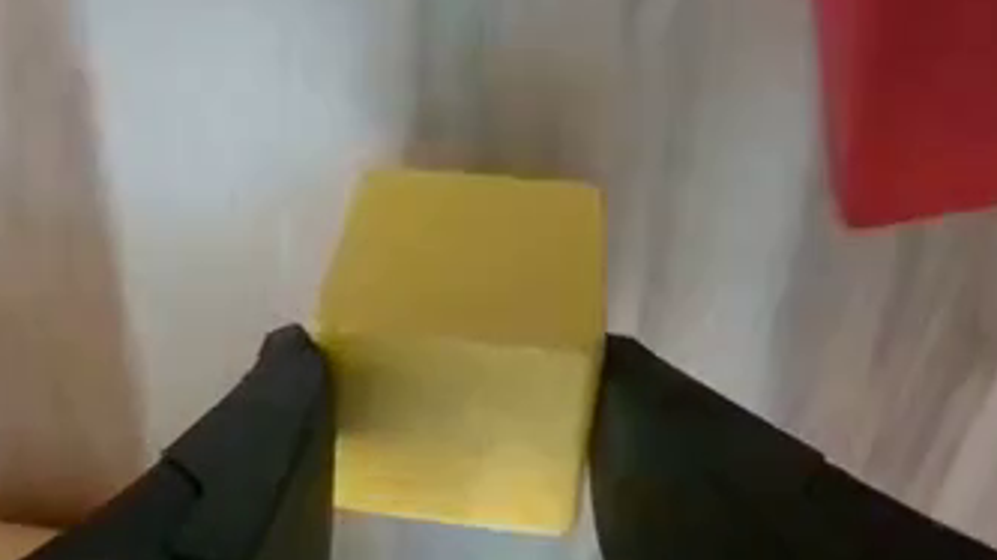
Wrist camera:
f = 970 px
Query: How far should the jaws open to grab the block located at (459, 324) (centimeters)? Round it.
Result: Approx. 3 cm.
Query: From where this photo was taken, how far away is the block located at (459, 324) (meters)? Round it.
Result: Approx. 0.10 m.
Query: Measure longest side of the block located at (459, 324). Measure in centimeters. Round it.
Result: Approx. 4 cm.
